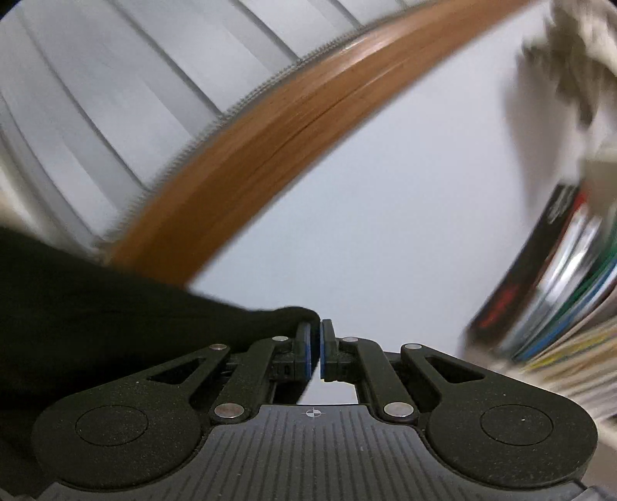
Question: From this vantage point, how far off is the spot at pixel (152, 168)? I need it in metres.
Answer: 0.273 meters

Question: Which is closer to where the photo was taken from, the spot at pixel (124, 150) or the spot at pixel (175, 230)?
Answer: the spot at pixel (175, 230)

Question: Which of these two is further from the camera: the spot at pixel (446, 205), the spot at pixel (287, 135)?
Answer: the spot at pixel (446, 205)

